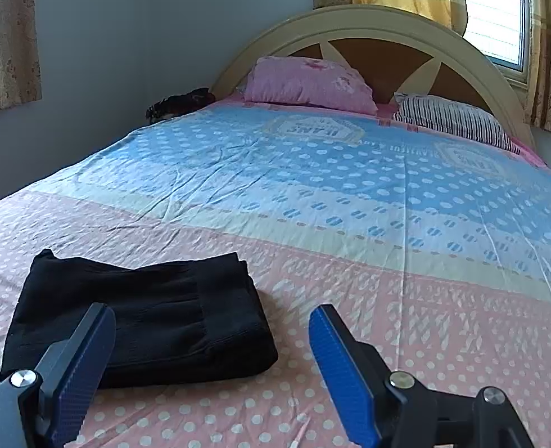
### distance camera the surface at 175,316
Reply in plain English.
It's about 317 mm away.

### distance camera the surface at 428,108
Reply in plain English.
It's about 1430 mm away.

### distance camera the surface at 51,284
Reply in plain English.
It's about 315 mm away.

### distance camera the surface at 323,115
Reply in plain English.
It's about 1318 mm away.

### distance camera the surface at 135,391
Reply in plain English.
It's about 275 mm away.

